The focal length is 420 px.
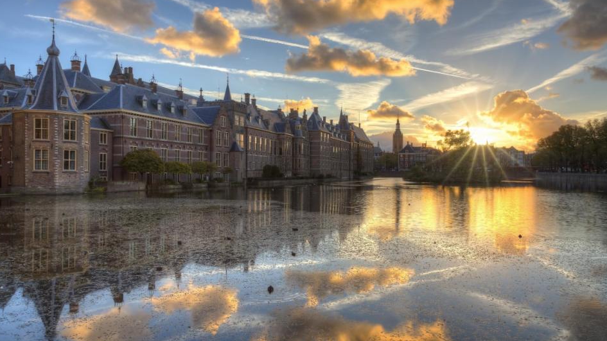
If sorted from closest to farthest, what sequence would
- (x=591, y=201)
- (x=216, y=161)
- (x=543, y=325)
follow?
(x=543, y=325) < (x=591, y=201) < (x=216, y=161)

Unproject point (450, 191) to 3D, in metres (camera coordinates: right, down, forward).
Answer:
(18.04, 2.60, 51.73)

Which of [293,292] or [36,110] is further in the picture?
[36,110]

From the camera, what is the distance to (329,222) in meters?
20.9

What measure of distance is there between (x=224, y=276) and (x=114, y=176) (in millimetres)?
44923

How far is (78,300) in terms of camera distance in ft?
28.7

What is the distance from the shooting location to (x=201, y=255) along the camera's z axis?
12940mm

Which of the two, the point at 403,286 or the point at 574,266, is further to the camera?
the point at 574,266

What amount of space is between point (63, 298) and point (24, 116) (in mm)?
39205

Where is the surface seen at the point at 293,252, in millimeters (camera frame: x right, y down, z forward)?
(-309, 2617, 13517)

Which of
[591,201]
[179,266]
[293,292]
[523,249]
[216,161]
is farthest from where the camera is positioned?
[216,161]

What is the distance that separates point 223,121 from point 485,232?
55380 millimetres

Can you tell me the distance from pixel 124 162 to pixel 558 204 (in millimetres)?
43154

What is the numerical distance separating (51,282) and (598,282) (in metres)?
13.3

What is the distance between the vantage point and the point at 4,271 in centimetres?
1097

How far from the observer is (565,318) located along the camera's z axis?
7.91 metres

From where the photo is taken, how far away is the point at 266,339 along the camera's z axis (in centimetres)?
695

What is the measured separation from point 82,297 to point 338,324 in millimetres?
5477

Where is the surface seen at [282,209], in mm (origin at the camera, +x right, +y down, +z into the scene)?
(-1359, 2550, 27858)

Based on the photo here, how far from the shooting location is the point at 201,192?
47.6 m

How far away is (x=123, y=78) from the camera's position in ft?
218

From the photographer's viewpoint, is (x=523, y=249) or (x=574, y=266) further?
(x=523, y=249)

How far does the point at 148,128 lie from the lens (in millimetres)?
53889
